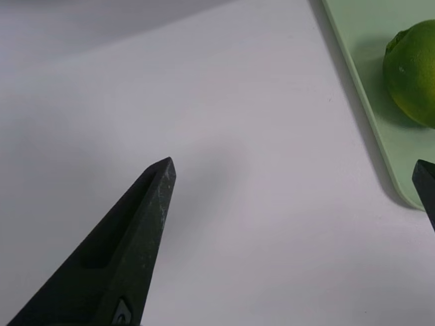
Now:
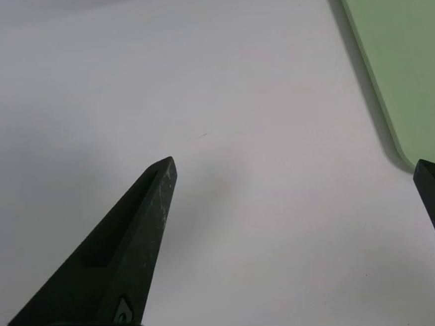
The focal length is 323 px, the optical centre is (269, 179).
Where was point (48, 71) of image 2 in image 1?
[36, 121]
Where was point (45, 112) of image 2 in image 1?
[37, 164]
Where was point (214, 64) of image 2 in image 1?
[204, 105]
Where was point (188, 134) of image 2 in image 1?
[183, 180]
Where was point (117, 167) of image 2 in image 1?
hidden
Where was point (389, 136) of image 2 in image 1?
[387, 171]
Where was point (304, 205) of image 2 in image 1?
[302, 245]
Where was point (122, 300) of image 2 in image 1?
on the gripper
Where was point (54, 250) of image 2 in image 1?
hidden
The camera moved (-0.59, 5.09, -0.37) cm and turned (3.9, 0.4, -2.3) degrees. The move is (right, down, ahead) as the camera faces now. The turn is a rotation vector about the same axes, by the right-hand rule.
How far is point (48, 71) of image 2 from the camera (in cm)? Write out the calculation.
In image 1: (36, 121)
Lens distortion: small
Without the rotation = (36, 121) rotated by (-3.9, -0.4, 2.3) degrees = (37, 134)
Shift in y = 134 - 71 = 63 px
Pixels from centre = 134 - 179 = -45 px
Depth = (focal length * move down - pixels from centre * move ahead) / shift = (323 * 5.09 - (-45) * (-0.37)) / 63 = (1644.07 - 16.65) / 63 = 1627.42 / 63 = 25.8 cm
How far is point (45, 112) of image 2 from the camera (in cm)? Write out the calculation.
In image 1: (37, 164)
Lens distortion: small
Without the rotation = (37, 164) rotated by (-3.9, -0.4, 2.3) degrees = (34, 177)
Shift in y = 177 - 112 = 65 px
Pixels from centre = 177 - 179 = -2 px
Depth = (focal length * move down - pixels from centre * move ahead) / shift = (323 * 5.09 - (-2) * (-0.37)) / 65 = (1644.07 - 0.74) / 65 = 1643.33 / 65 = 25.3 cm
